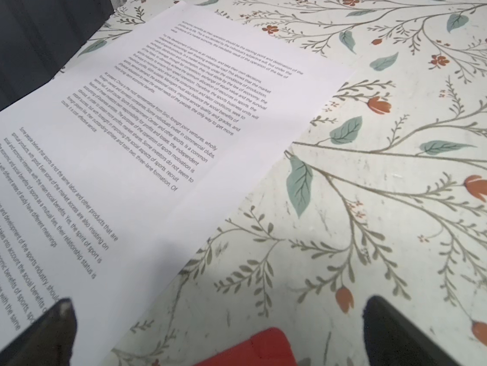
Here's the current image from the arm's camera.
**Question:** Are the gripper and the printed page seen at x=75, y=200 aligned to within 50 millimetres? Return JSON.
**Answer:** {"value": false}

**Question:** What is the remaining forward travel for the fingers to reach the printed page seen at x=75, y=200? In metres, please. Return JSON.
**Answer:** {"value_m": 0.092}

